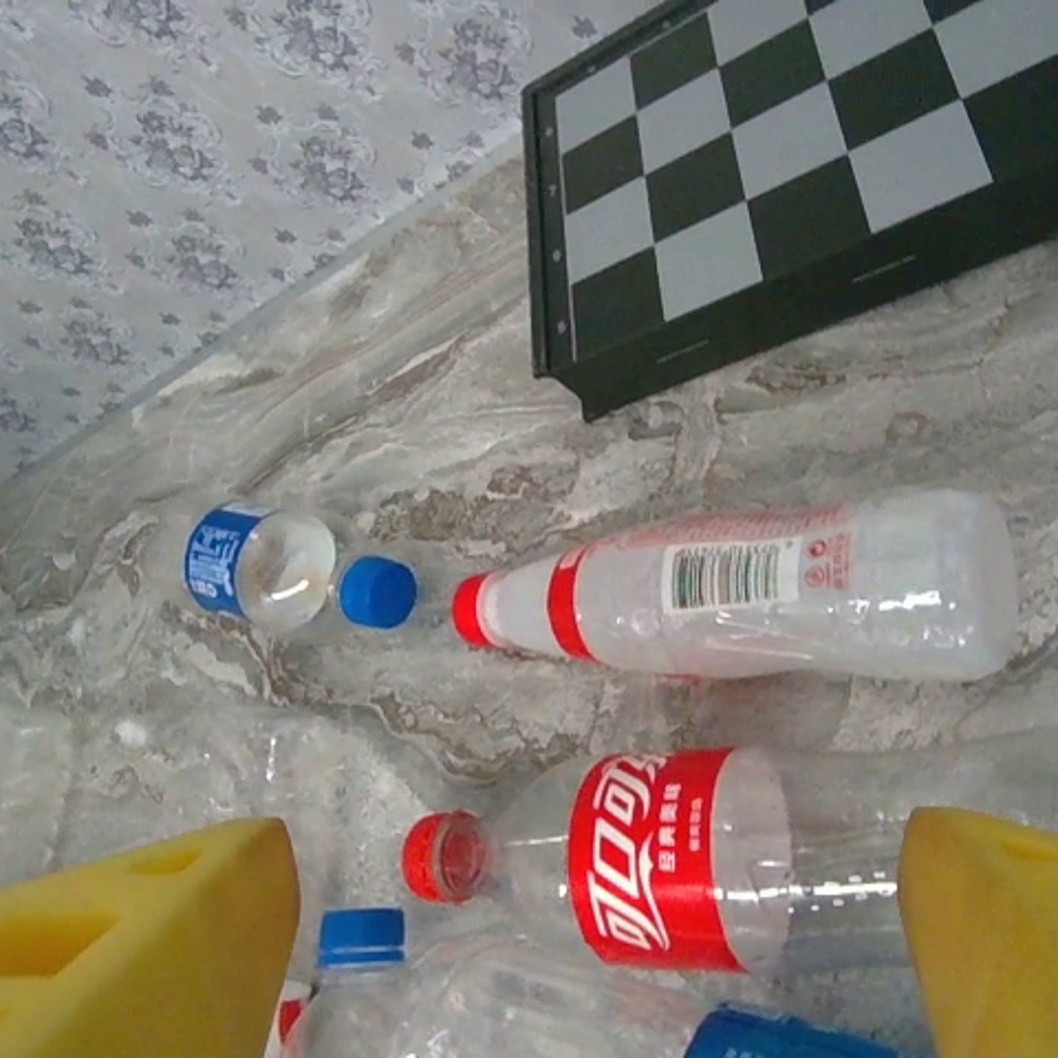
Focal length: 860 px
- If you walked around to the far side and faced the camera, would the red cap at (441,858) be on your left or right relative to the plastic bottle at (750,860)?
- right
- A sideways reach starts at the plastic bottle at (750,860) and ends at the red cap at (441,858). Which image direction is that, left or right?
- left
